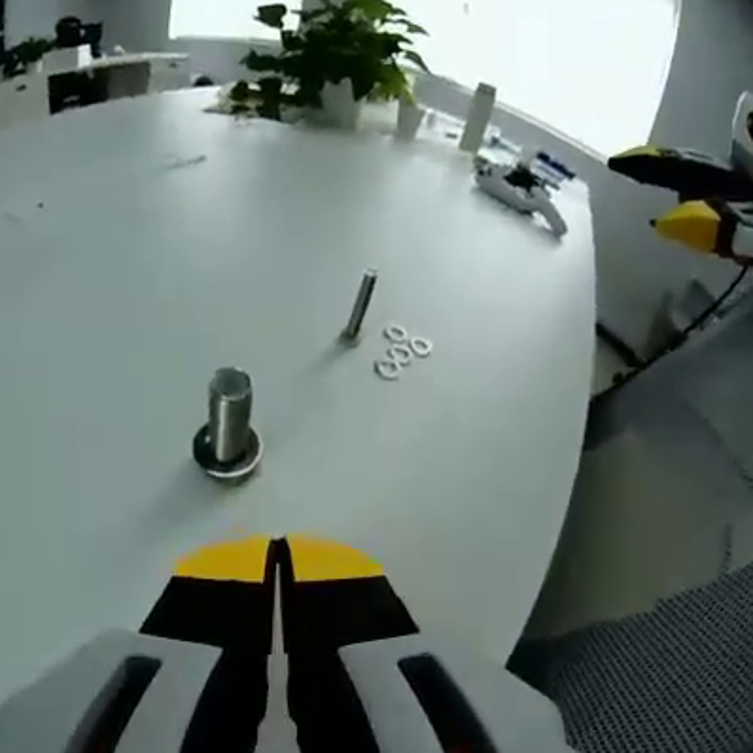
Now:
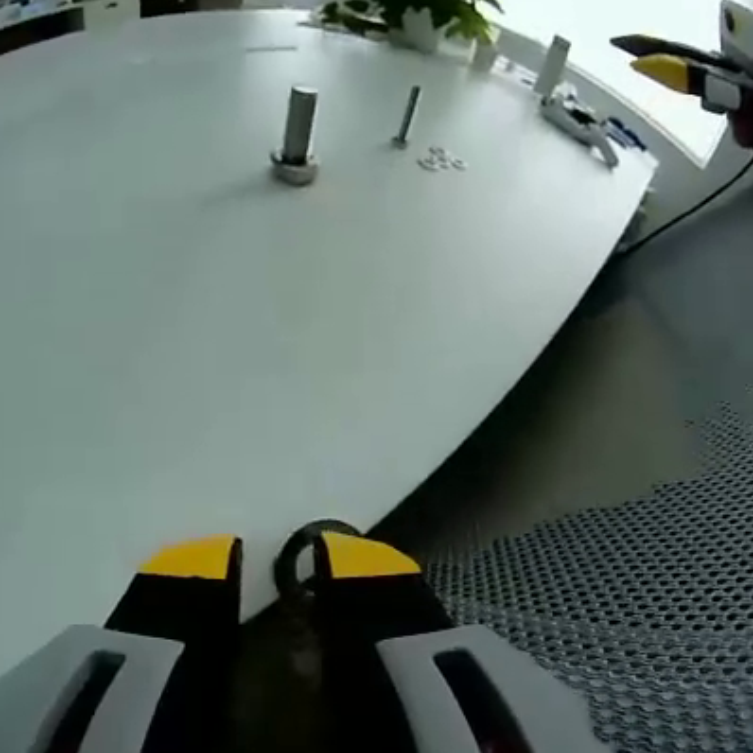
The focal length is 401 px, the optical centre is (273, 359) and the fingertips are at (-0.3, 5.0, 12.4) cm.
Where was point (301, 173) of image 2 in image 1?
[240, 469]
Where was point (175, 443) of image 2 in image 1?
out of view
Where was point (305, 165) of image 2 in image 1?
[243, 457]
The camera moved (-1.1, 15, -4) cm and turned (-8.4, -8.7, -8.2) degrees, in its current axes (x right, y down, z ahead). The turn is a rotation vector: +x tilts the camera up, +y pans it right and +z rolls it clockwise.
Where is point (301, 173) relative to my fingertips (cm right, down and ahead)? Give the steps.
In image 1: (240, 469)
Lens distortion: too large to triangulate
Estimated depth ≈ 24.7 cm
Right of the camera ≈ 1.9 cm
Down from the camera ≈ -12.4 cm
Offset = (right, down, depth) - fingertips = (1.9, -12.4, 24.7) - (-0.3, 5.0, 12.4) = (2.2, -17.4, 12.3) cm
If I closed now, would that point be between the fingertips? no
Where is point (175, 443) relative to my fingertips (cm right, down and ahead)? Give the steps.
In image 1: out of view, so can't triangulate
Estimated depth ≈ 14.8 cm
Right of the camera ≈ -3.8 cm
Down from the camera ≈ 3.2 cm
Offset = (right, down, depth) - fingertips = (-3.8, 3.2, 14.8) - (-0.3, 5.0, 12.4) = (-3.5, -1.8, 2.4) cm
If I closed now, would that point be between the fingertips? no
